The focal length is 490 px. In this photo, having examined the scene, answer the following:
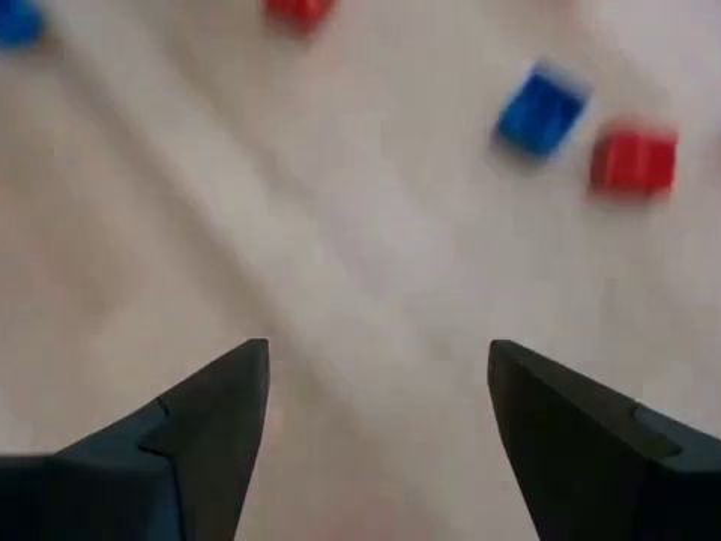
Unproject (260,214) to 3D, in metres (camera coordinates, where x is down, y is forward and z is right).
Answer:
(-0.029, 0.252, -0.052)

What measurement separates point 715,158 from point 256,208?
23.8 cm

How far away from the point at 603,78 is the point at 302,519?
272 mm

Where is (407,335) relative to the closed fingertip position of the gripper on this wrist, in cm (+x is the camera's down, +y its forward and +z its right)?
(1.3, 13.2, 1.8)

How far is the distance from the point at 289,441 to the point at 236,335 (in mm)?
57

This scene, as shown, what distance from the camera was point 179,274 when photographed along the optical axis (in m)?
0.246

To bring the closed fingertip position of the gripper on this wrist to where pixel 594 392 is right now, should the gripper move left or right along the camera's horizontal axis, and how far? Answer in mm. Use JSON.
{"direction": "right", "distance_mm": 33}

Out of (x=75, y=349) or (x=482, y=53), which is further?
(x=482, y=53)

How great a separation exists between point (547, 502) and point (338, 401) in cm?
16.0

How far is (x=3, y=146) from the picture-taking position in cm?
25.7

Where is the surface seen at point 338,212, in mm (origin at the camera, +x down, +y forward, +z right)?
(-30, 252, -12)

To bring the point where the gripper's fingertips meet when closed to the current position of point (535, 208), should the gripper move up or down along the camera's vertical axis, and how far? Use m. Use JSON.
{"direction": "up", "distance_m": 0.051}

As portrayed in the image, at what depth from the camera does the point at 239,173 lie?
25.6cm

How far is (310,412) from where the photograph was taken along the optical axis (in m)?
0.235

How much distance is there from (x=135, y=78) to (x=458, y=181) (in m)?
0.187

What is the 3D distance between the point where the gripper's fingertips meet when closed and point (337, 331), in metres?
0.134

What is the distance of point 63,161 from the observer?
0.840 feet

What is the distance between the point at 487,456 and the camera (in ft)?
0.762

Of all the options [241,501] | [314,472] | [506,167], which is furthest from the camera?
[506,167]

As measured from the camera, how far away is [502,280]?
247 millimetres

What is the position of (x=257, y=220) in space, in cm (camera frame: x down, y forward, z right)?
(-2.6, 25.1, -5.4)

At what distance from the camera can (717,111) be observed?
10.35 inches

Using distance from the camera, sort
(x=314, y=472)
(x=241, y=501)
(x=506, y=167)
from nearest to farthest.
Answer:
(x=241, y=501)
(x=314, y=472)
(x=506, y=167)

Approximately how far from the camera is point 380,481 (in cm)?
23.0

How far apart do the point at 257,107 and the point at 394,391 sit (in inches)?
6.53

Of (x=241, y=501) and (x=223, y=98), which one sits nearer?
(x=241, y=501)
